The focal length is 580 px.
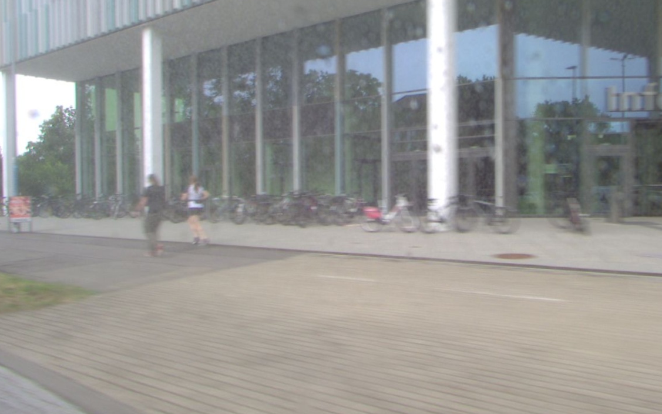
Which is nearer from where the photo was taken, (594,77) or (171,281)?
(171,281)

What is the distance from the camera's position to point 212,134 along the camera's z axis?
29.8 m

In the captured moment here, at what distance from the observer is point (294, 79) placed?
3162 centimetres

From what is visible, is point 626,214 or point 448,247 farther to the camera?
point 626,214

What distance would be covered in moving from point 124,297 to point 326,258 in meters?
4.18

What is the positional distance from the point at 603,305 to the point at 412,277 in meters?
3.06

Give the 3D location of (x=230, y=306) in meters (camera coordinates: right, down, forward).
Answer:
(-1.23, 1.19, 7.35)

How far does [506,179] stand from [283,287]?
41.7ft

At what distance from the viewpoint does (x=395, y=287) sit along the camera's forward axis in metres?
8.05

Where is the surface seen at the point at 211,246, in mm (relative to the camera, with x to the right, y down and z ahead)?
(-2866, 907, 14428)

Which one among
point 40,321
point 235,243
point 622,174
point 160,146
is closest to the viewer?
point 40,321

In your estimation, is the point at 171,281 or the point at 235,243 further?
the point at 235,243

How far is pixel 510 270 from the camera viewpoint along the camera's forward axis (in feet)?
29.5

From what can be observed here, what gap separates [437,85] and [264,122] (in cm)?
1268

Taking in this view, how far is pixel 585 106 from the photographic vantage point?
18672 mm

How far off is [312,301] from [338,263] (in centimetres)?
316

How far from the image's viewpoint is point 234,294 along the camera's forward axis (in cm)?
819

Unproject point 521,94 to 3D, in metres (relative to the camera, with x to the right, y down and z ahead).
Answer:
(6.48, -3.69, 19.04)

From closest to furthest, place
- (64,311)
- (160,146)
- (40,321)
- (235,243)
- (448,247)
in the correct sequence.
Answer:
1. (40,321)
2. (64,311)
3. (448,247)
4. (235,243)
5. (160,146)

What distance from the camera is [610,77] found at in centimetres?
1848

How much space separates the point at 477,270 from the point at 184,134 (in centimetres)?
2483

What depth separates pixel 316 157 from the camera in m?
67.2

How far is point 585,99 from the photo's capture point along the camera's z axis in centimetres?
1861
